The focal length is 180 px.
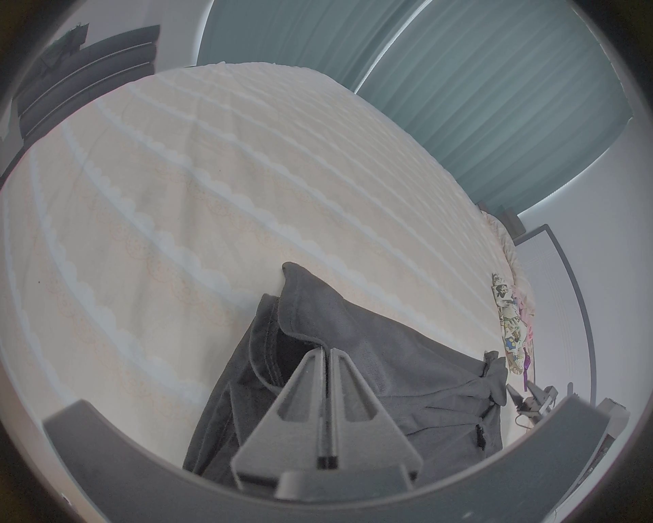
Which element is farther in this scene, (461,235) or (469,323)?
(461,235)

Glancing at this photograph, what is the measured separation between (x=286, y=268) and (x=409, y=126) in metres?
1.486

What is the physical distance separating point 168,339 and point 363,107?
3.161 ft

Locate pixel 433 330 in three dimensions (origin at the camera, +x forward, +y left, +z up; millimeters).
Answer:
(223, -157, -100)

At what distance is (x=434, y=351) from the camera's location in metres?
0.196

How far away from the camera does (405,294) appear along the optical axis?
0.732ft

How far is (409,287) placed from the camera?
23.3 cm

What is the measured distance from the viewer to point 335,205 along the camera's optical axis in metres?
0.229

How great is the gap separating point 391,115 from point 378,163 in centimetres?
112.8

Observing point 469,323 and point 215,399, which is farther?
point 469,323

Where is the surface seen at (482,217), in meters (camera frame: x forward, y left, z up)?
(0.933, -1.067, 0.301)

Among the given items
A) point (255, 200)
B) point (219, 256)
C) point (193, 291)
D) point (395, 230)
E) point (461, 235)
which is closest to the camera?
point (193, 291)

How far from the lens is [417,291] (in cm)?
23.7

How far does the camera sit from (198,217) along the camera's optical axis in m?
0.136

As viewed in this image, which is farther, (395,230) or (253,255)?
(395,230)

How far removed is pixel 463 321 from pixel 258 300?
359mm

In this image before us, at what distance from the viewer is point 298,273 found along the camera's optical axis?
0.158m

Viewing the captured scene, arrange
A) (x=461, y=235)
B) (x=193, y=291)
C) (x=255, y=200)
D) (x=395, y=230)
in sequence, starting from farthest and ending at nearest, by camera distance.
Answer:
(x=461, y=235) > (x=395, y=230) > (x=255, y=200) > (x=193, y=291)

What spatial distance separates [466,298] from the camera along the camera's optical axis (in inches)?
12.37

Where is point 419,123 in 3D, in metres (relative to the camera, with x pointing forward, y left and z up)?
(0.986, -0.690, 1.008)

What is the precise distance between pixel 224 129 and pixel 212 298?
237 millimetres

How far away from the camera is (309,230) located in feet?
0.623

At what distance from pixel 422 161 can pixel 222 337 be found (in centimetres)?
85.0
